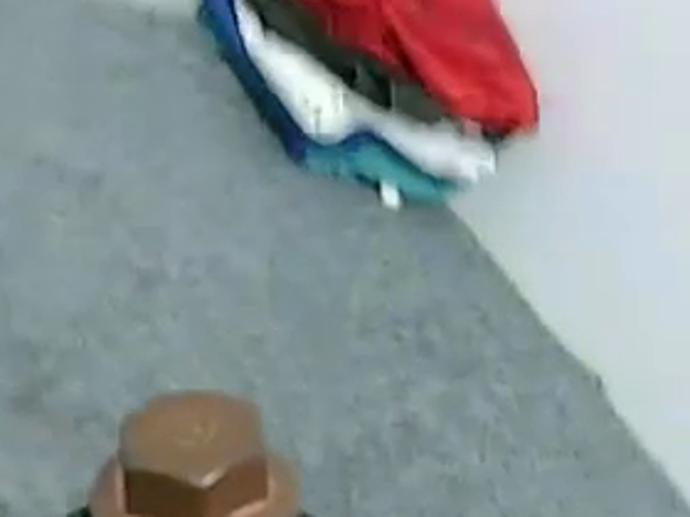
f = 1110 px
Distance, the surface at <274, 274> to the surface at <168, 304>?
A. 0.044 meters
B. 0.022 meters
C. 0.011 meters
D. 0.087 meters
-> D.
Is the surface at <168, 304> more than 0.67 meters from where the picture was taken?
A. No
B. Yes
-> A.
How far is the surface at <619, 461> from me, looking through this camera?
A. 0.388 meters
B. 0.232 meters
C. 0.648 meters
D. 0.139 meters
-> C.
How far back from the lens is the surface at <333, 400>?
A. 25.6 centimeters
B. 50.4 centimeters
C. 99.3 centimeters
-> B.
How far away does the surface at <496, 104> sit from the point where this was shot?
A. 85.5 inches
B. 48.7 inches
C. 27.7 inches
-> C.
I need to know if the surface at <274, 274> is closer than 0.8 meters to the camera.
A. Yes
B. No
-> A.
